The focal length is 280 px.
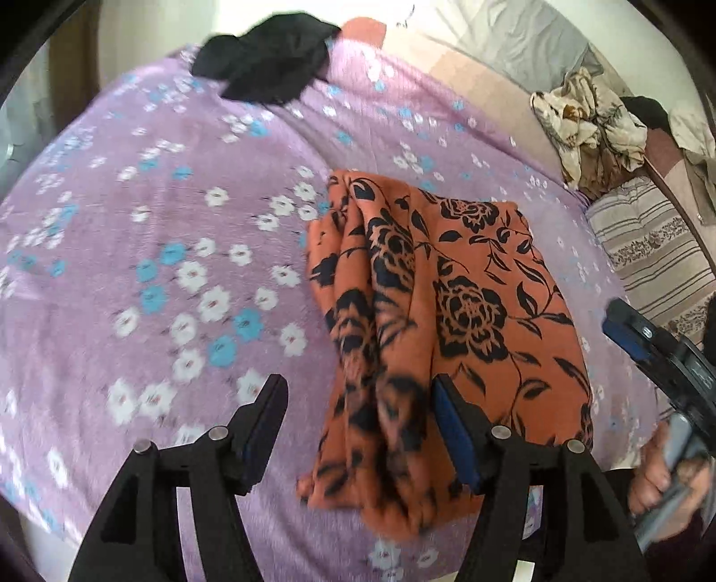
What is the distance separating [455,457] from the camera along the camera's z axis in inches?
3.17

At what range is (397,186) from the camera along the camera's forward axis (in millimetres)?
219

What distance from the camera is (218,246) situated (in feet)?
0.663

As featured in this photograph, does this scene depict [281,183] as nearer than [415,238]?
No

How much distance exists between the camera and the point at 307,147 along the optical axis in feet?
0.978

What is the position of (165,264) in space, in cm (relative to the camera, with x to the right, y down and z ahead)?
(-15.3, -3.5, 18.0)

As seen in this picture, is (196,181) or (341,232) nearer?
(341,232)

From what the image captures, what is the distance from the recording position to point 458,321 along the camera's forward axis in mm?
177

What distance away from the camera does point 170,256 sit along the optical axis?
0.184 m

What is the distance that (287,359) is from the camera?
0.180 meters

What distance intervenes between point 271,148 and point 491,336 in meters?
0.314

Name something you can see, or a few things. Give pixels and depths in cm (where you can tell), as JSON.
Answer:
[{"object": "black garment", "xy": [263, 66]}, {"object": "purple flowered bedspread", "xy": [157, 232], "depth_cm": 18.9}, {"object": "orange floral garment", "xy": [447, 304], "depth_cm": 18.1}]

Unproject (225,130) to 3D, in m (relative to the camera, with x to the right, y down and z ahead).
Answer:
(-0.178, -0.240, 0.286)

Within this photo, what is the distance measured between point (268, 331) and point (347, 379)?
0.080 meters

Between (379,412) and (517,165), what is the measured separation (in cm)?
69.0

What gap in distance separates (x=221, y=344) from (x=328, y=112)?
1.340 feet

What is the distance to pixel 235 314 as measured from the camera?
0.181m

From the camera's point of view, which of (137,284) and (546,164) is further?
(546,164)
